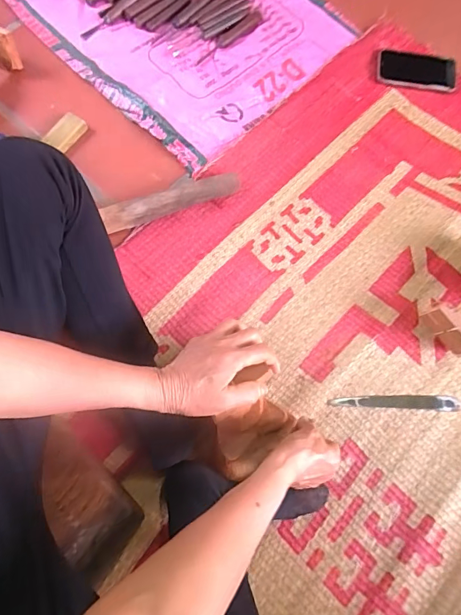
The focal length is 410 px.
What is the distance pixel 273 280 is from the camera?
0.676 metres

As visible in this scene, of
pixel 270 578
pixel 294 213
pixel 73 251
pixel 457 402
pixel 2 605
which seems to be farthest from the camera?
pixel 294 213

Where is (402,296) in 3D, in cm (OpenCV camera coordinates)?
(27.4, -1.7, 66.1)

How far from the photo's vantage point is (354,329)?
2.138 feet

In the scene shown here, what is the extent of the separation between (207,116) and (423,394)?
59.4 cm

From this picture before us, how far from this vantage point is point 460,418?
1.996 feet

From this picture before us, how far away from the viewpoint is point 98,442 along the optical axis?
0.598 meters

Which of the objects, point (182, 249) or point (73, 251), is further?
point (182, 249)

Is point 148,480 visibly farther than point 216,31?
No

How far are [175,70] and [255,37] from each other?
173 mm

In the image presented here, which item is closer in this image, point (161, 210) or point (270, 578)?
point (270, 578)

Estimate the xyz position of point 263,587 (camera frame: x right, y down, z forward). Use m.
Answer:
(0.044, 0.371, 0.547)

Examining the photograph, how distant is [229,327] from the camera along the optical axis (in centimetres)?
48.1

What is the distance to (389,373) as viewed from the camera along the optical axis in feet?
2.071

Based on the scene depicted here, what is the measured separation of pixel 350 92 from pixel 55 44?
1.855ft

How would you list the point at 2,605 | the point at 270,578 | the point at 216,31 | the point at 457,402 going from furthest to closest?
1. the point at 216,31
2. the point at 457,402
3. the point at 270,578
4. the point at 2,605

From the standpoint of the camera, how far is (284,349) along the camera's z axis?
0.645 meters

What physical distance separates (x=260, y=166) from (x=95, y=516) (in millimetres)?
591

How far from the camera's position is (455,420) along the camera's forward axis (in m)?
0.609

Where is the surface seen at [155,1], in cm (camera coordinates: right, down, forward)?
(-14.7, -60.2, 81.6)

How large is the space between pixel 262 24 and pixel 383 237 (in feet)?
1.609

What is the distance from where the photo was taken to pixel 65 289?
47.8cm

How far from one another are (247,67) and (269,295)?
446mm
